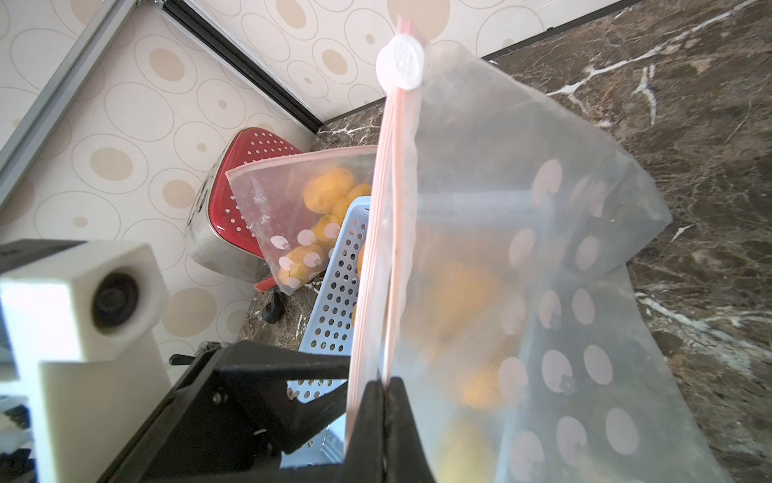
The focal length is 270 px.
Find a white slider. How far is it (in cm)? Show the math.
Position in the image: (399, 62)
Edges: (376, 62), (424, 62)
Apparent span = 424 − 376 = 48 px
Real span ≈ 1.6 cm
Depth = focal length × real span / apparent span = 270 × 1.6 / 48 = 9.0 cm
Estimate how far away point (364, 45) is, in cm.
52.8
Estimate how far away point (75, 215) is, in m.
0.485
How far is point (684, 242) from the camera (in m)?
0.216
